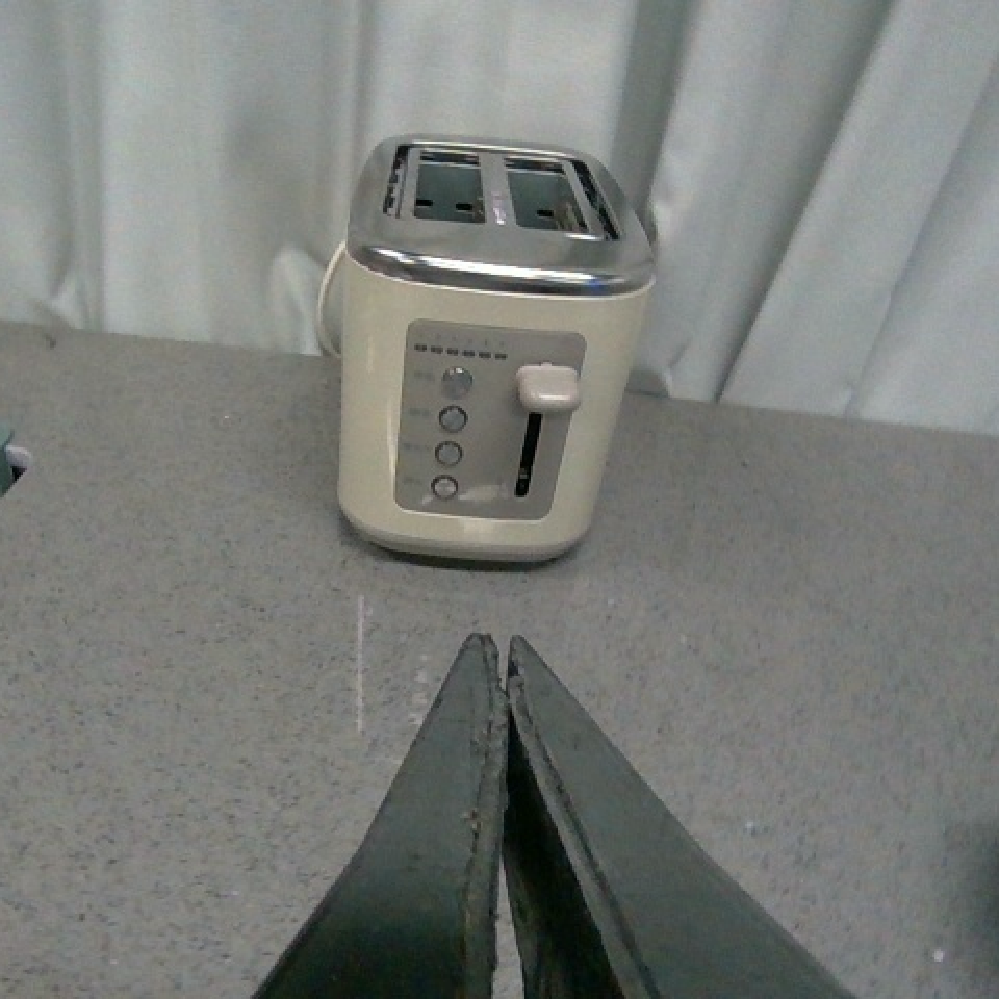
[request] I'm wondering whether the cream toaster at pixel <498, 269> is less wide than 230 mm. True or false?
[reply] True
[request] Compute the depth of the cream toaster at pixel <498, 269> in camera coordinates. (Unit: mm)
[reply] The depth is 373 mm.
